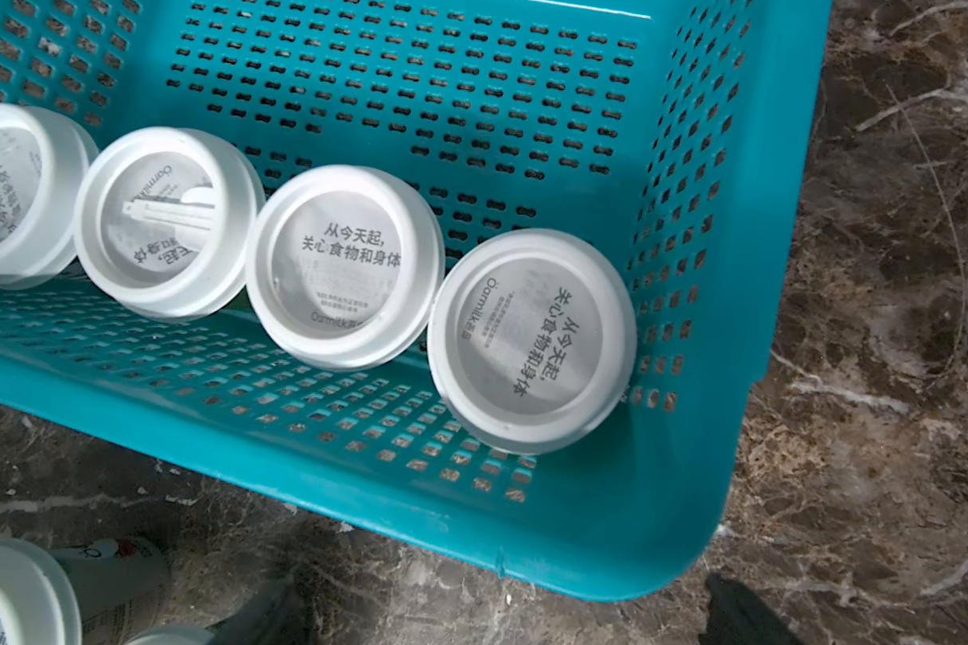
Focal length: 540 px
Q: pointing at the turquoise basket located at x=506, y=6: required horizontal and vertical move
(in cm) Roughly is fine. Say it as you would aloud.
A: right zero centimetres, then up nine centimetres
Q: How far forward must the end effector still travel before its fingertips draw level with the turquoise basket located at x=506, y=6 (cm)? Roughly is fine. Say it as you would aloud.
A: twenty-five centimetres
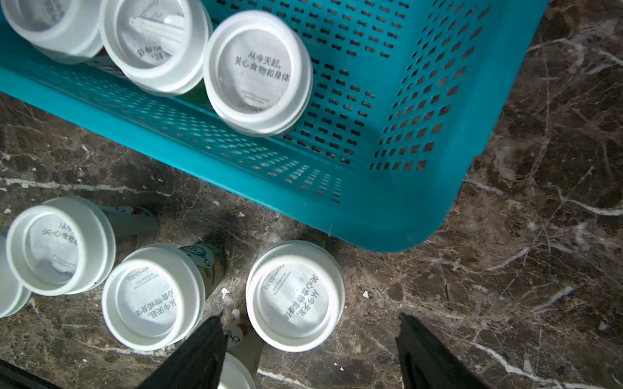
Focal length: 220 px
Q: pointing at the basket located at x=416, y=65: required horizontal and vertical move
(in cm) Roughly is fine. Say it as you would aloud.
A: right nine centimetres, then up ten centimetres
Q: How far forward must the end effector still travel before its fingertips draw level with the yogurt cup located at x=295, y=281 (cm)? Roughly is fine. Say it as you would aloud.
A: five centimetres
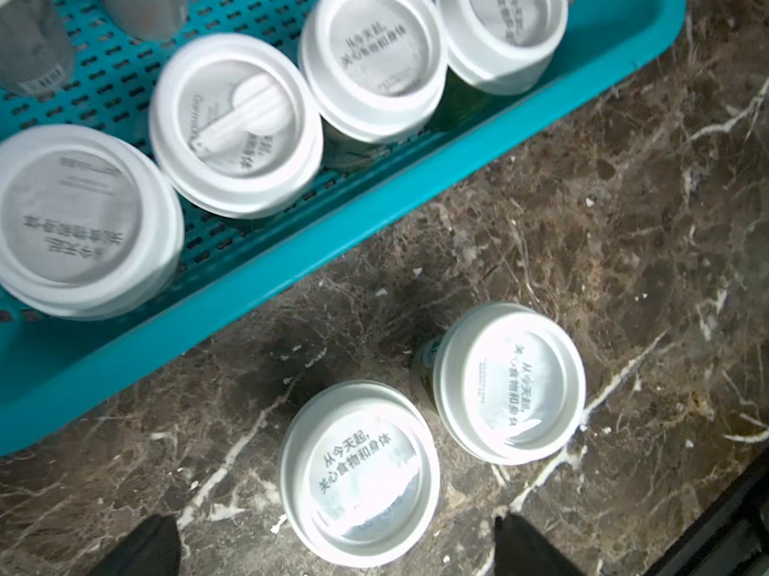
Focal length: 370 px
Q: How far forward must the end effector still travel before its fingertips draw level with the cup located at x=497, y=375 (cm)? Roughly is fine. Say it as you would aloud.
A: nine centimetres
